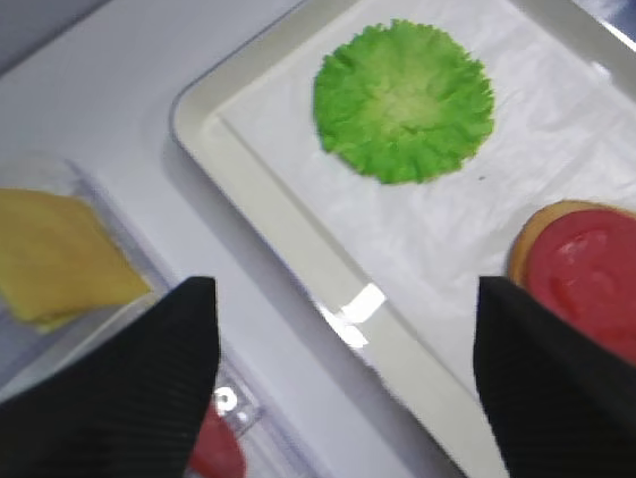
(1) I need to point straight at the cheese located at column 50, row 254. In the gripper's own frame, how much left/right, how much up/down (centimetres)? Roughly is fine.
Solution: left: 15 centimetres, then down: 6 centimetres
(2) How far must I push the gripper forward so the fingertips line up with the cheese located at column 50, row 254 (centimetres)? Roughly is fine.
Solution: around 14 centimetres
